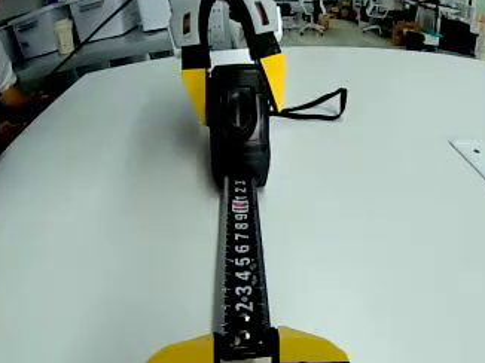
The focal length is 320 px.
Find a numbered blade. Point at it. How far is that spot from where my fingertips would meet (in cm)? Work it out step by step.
Where the fingertips would meet: at (258, 327), depth ≈ 12.5 cm
Numbered blade: at (246, 322), depth ≈ 12.6 cm
Forward = object depth - fingertip depth = 12.6 - 12.5 = 0.1 cm
Right of the fingertips ≈ -0.5 cm
Down from the fingertips ≈ -0.3 cm
Distance = √(forward² + right² + down²) = √(0.1² + (-0.5)² + (-0.3)²) = 0.6 cm
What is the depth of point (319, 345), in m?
0.088
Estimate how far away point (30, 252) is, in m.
0.197
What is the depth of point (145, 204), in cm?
23.8
